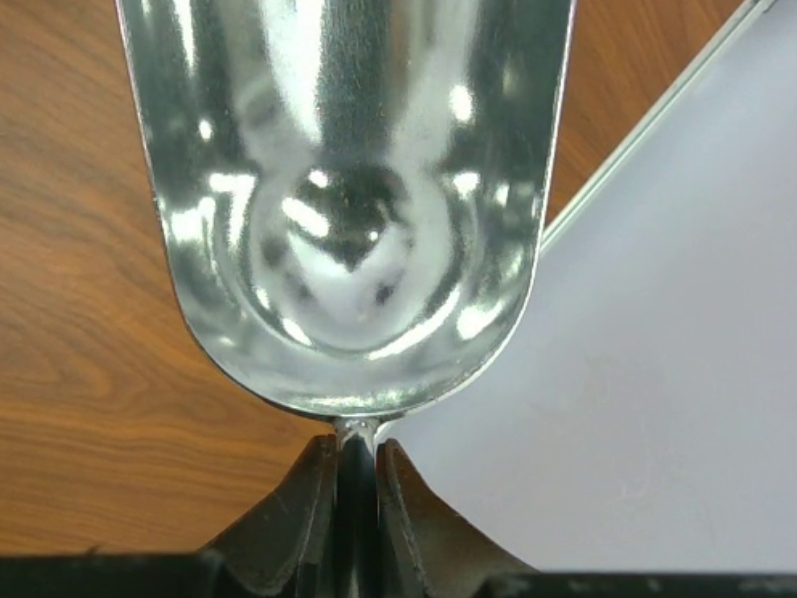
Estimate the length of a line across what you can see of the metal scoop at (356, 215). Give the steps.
Real span ≈ 5.9 cm
Edge pixels: (159, 215), (543, 215)
Span in the image = 543 − 159 = 384 px
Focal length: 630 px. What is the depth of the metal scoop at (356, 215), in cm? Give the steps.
Distance from the camera = focal length × real span / span in the image = 630 × 5.9 / 384 = 9.7 cm
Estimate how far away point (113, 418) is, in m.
0.37
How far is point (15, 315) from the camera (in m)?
0.31
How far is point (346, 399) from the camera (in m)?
0.11
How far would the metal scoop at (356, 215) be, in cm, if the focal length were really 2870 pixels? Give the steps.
Distance from the camera = focal length × real span / span in the image = 2870 × 5.9 / 384 = 44.1 cm
